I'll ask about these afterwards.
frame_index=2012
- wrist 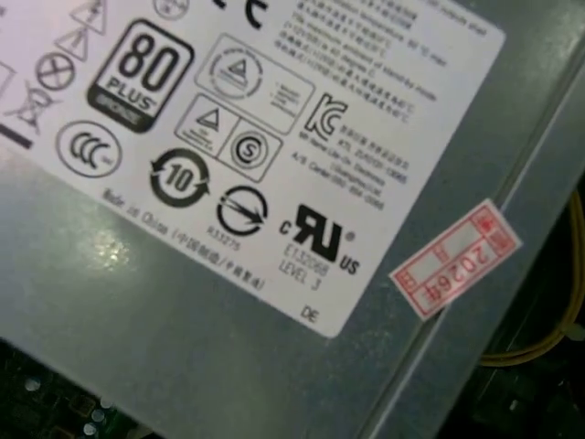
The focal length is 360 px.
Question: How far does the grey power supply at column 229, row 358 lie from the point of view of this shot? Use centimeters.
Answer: 4.2 cm

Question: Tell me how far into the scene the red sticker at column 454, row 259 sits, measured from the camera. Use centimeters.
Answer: 4.2 cm

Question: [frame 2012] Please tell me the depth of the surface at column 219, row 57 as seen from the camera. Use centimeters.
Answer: 4.3 cm

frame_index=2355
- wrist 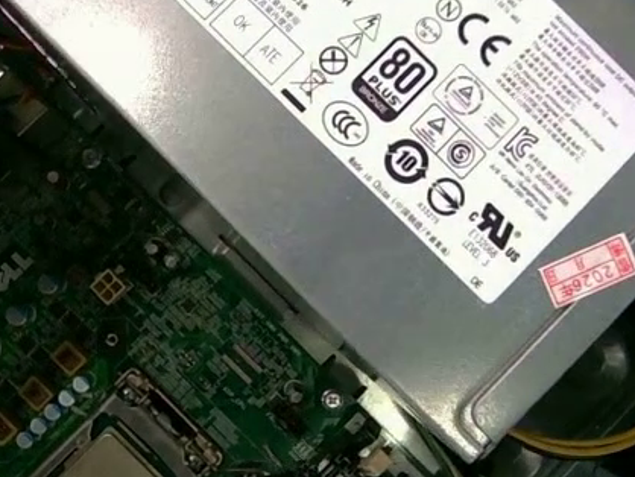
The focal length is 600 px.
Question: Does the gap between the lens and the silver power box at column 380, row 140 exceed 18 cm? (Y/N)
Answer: N

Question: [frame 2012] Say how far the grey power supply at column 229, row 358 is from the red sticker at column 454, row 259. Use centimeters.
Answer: 2.9 cm

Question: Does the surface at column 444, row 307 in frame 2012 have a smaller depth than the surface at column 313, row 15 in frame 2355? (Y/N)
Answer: Y

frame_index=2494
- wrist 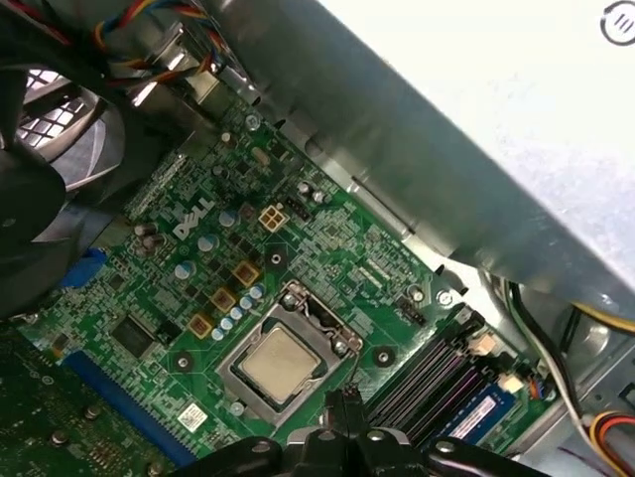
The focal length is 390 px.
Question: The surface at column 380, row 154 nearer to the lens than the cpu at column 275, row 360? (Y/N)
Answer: Y

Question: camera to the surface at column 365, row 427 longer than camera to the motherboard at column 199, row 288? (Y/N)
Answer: N

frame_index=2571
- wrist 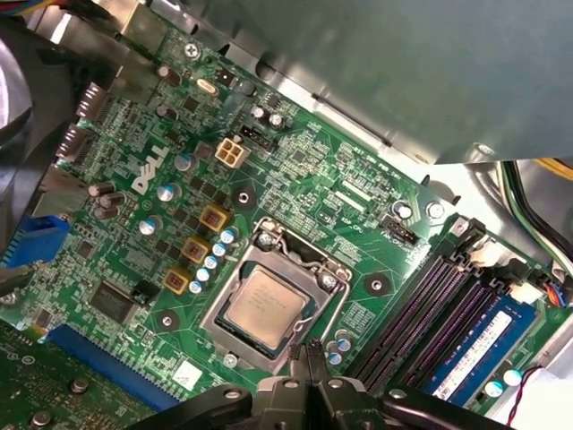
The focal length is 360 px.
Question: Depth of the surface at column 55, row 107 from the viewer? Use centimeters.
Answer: 11.3 cm

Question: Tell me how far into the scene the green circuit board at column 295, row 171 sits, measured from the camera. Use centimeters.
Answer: 16.5 cm

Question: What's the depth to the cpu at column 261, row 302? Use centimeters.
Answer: 16.9 cm

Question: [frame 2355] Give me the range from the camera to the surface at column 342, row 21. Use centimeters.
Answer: 9.6 cm

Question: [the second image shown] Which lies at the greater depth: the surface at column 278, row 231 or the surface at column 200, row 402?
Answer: the surface at column 200, row 402

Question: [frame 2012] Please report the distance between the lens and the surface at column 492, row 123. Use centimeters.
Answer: 4.3 cm

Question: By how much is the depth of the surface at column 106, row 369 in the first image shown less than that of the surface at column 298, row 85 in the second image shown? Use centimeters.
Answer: 5.3 cm

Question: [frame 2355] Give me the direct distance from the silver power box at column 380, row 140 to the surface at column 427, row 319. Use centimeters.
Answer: 2.9 cm

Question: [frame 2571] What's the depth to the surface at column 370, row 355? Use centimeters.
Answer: 16.7 cm

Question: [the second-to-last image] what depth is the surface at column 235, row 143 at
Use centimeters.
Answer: 20.0 cm

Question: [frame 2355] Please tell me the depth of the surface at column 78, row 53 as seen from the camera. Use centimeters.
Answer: 9.1 cm

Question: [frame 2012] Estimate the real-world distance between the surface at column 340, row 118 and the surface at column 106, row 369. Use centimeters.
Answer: 4.0 cm

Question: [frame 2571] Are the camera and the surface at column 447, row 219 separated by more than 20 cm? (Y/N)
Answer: N

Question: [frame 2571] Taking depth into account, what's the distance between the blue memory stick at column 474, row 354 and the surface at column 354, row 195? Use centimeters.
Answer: 8.5 cm

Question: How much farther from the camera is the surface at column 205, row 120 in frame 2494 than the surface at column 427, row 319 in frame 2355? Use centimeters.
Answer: 8.3 cm

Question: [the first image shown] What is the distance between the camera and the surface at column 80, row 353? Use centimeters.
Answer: 4.1 cm

